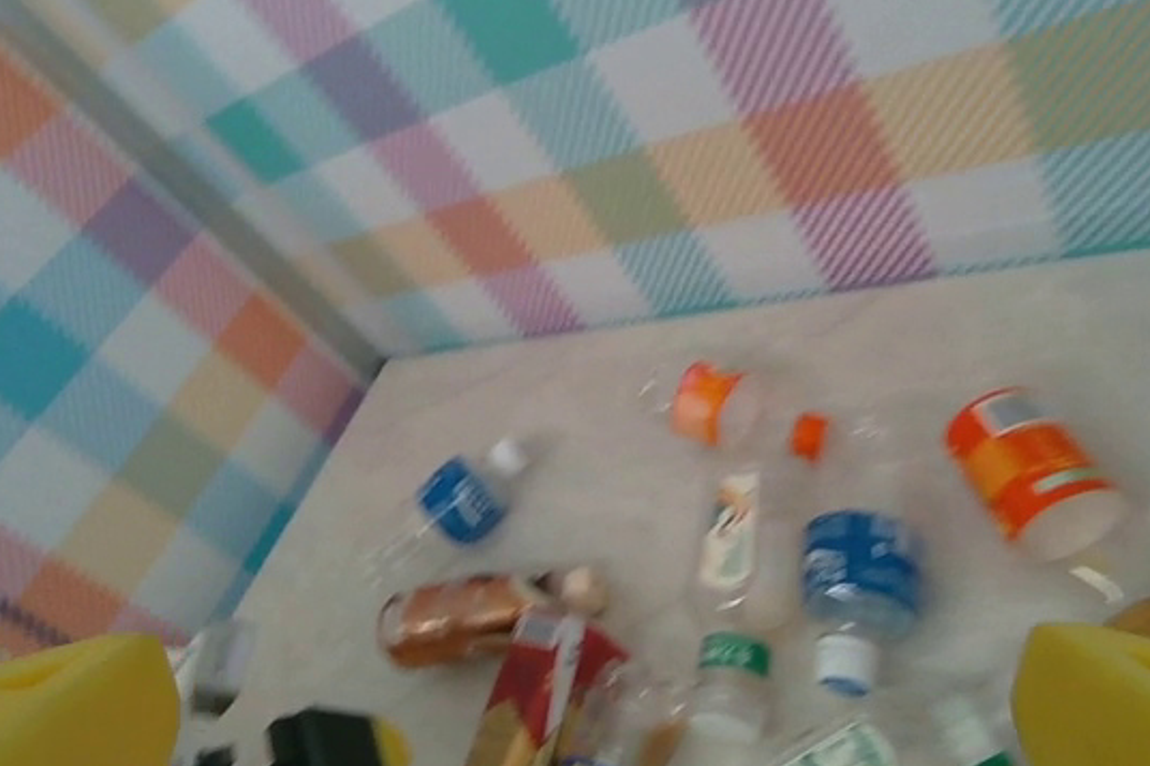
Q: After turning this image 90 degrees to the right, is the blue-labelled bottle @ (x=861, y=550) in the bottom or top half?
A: bottom
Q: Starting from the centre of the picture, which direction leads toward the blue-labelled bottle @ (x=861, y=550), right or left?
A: right
